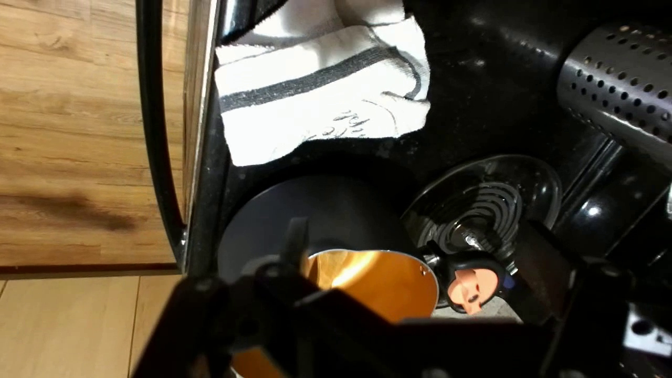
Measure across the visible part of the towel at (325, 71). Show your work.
True size ≈ 19.2 cm
Opposite edges: (219, 93), (425, 52)
Size in the image = √((425 − 219)² + (93 − 52)²) = 210 px
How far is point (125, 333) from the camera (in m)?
1.358
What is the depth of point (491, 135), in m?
0.502
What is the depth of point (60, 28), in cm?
106.7
